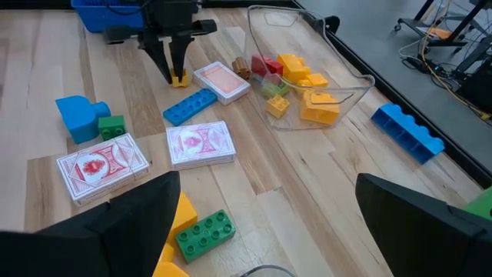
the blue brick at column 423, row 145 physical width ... 47 millimeters
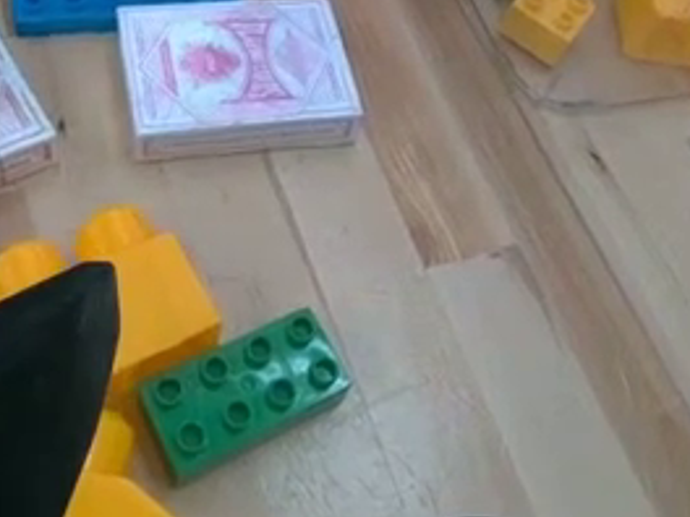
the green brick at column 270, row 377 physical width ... 33 millimeters
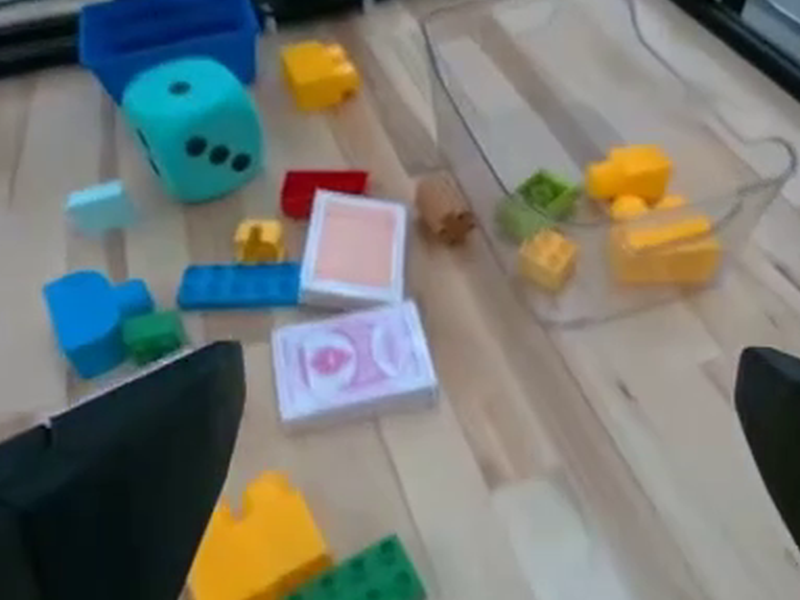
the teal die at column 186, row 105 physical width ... 83 millimeters
